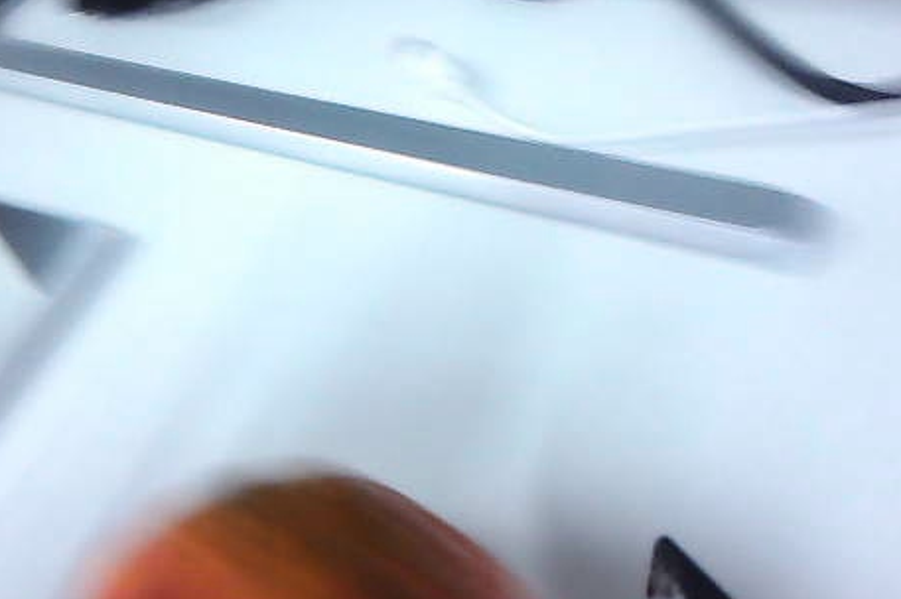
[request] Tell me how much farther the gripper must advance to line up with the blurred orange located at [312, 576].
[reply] 0.9 cm
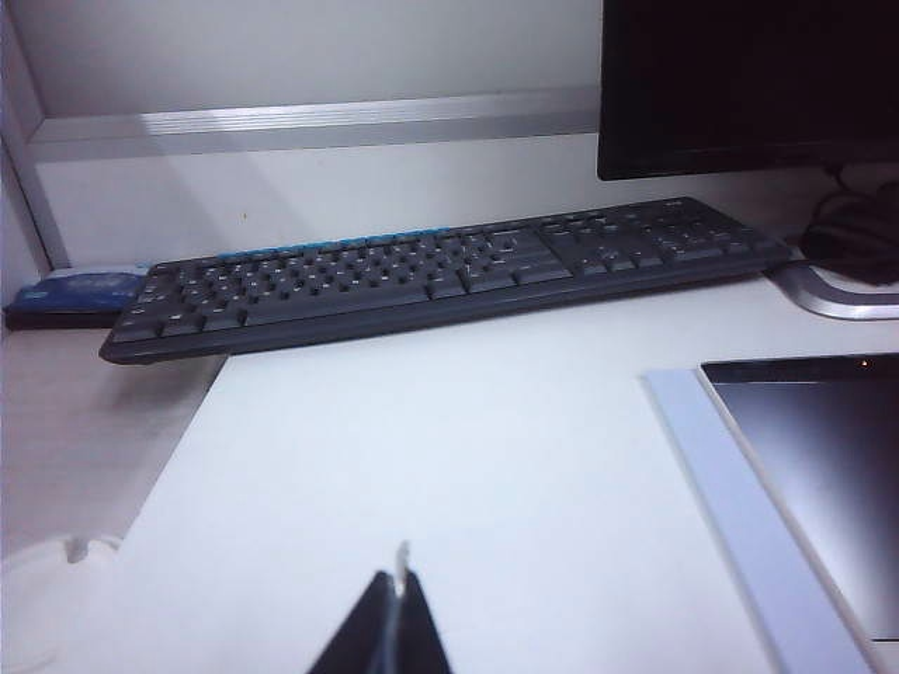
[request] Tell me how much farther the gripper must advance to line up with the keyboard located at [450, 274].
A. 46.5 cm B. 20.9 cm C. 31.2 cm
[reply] C
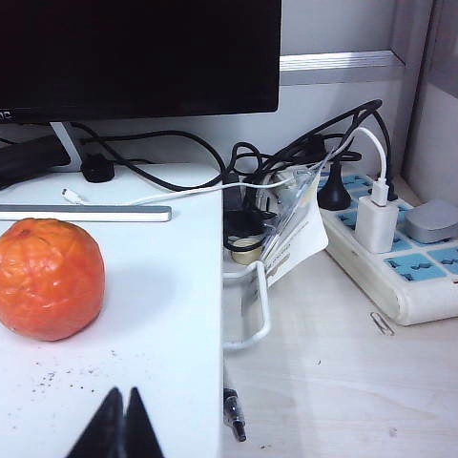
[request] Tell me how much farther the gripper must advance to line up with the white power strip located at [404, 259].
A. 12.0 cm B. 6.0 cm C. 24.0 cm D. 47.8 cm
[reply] C
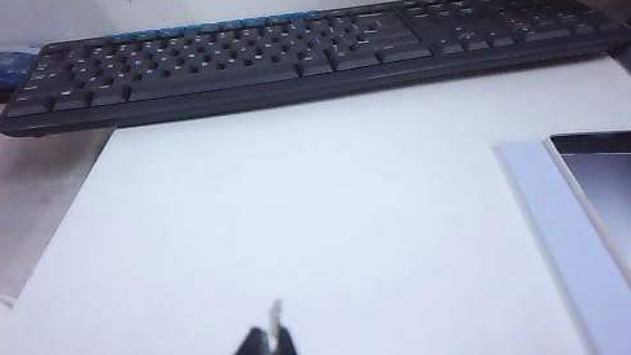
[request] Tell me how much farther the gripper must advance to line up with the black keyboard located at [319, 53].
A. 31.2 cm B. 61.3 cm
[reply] A
